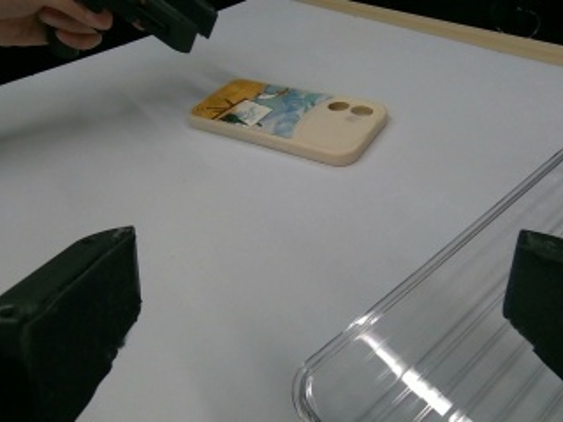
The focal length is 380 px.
further back: pixel column 389, row 378 or pixel column 291, row 287 ... pixel column 291, row 287
pixel column 354, row 153 distance from lens ... 275 mm
pixel column 220, row 185 depth value ... 279 mm
pixel column 314, row 280 to pixel column 389, row 378 dist ... 63 mm
spatial distance pixel column 291, row 287 to pixel column 324, row 57 ... 284 mm
nearer of pixel column 324, row 57 and pixel column 314, row 280 ... pixel column 314, row 280
pixel column 497, row 262 camera range ... 199 mm
